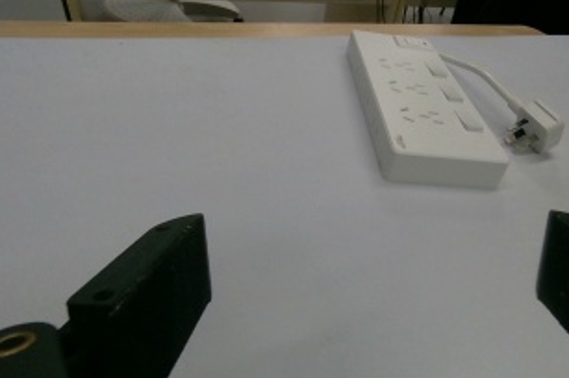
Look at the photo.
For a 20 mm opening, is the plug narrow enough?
no
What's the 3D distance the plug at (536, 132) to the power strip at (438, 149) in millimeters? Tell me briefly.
roughly 110 mm
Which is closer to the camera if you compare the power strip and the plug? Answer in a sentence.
The nearer one is the power strip.
